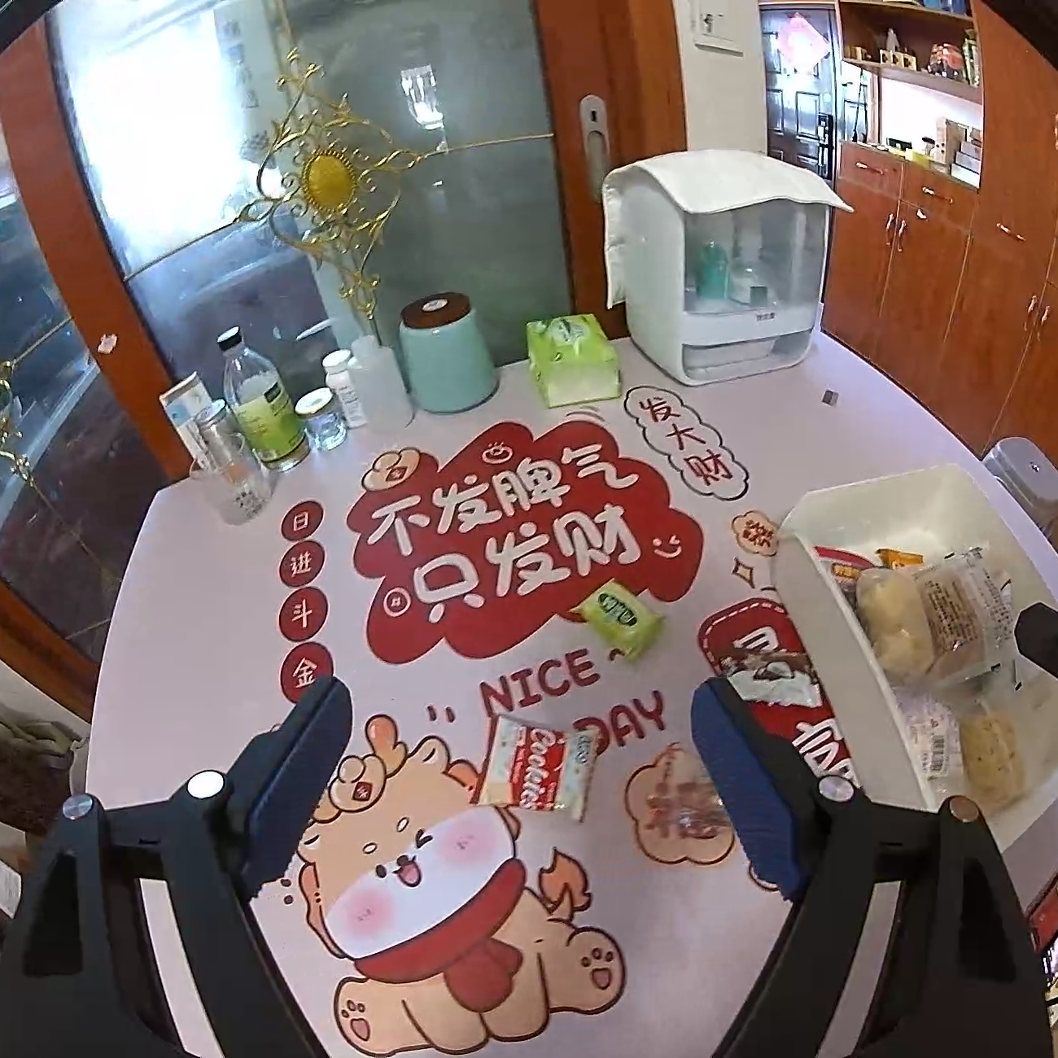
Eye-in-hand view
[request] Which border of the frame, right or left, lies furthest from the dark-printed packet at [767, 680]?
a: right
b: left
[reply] b
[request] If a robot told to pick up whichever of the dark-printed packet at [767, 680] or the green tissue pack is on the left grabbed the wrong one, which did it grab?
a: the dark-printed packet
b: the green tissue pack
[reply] a
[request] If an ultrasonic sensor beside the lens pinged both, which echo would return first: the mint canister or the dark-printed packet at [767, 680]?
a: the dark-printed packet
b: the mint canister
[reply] a
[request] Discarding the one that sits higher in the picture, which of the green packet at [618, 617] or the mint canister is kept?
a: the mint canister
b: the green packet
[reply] b
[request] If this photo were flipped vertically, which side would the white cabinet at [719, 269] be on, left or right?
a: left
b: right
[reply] b
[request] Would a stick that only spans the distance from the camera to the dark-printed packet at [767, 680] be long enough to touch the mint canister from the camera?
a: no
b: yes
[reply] a
